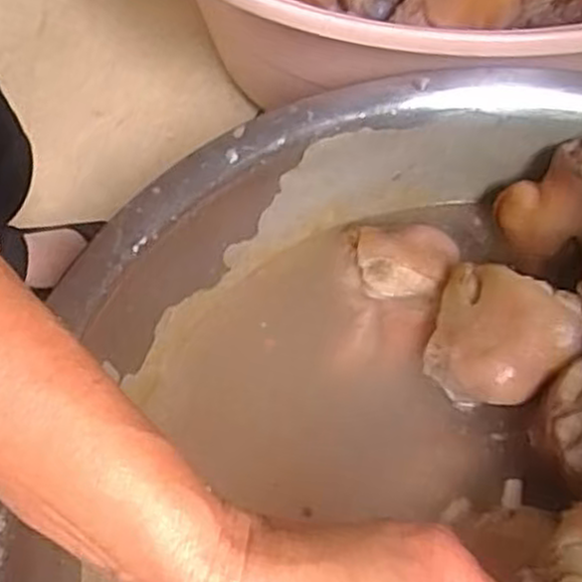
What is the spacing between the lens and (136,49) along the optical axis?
74.7 centimetres

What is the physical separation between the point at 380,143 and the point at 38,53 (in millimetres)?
452

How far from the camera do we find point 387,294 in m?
0.503

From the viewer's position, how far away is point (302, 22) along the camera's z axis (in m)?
0.463

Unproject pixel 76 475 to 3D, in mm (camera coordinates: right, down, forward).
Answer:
(-60, 50, 224)

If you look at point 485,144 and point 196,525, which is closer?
point 196,525

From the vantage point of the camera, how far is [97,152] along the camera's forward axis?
0.707 metres

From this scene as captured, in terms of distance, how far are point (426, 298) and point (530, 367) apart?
3.56 inches

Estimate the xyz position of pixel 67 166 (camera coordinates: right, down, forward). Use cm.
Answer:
(-20.8, -11.6, 70.4)

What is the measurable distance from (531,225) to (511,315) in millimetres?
79

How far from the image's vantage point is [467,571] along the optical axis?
0.255 meters

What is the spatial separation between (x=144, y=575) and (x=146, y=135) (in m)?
0.538

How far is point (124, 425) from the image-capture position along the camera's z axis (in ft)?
0.750

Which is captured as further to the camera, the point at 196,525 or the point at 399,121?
the point at 399,121

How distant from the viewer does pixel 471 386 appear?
0.446 metres

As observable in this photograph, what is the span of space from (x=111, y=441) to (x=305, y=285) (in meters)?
0.295

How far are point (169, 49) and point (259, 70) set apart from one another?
6.45 inches

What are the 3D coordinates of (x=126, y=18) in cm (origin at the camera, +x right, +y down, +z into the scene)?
(-17.2, -28.6, 77.9)

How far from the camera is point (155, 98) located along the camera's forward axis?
0.720m

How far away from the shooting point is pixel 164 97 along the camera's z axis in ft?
2.359
